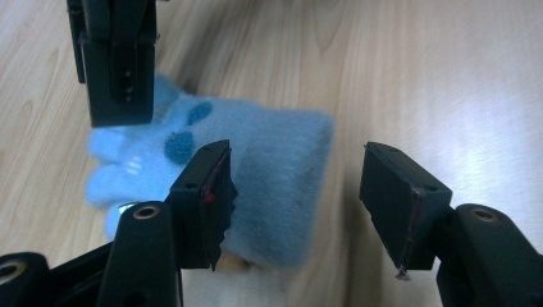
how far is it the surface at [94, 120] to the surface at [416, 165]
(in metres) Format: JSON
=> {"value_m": 0.106}
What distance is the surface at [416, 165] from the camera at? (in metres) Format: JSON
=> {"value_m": 0.080}
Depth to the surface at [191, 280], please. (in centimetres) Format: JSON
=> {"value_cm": 12.5}
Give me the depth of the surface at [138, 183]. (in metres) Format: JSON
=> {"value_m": 0.122}
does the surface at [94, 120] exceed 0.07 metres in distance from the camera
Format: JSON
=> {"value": true}
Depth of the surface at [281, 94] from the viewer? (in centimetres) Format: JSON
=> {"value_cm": 15.0}
